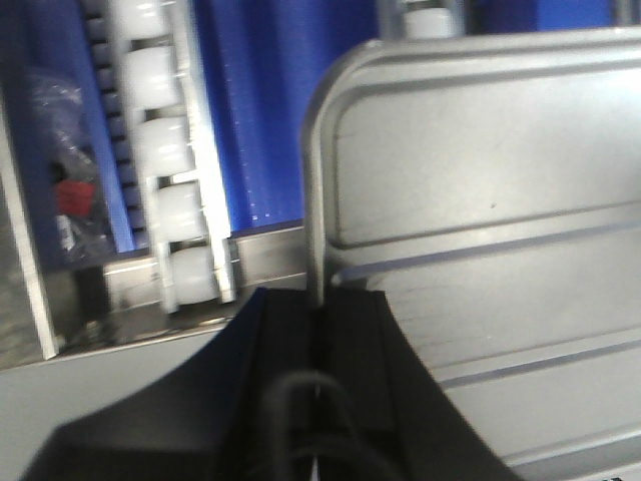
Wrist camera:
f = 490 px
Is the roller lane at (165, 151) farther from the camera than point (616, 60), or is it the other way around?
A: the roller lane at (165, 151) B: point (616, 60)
A
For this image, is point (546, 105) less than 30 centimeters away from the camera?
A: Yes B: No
A
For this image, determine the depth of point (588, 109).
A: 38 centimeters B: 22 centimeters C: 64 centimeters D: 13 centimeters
D
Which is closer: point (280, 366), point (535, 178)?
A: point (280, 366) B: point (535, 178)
A
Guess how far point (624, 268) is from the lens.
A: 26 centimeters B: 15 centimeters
B
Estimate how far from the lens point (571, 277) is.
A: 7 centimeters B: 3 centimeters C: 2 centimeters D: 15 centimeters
D
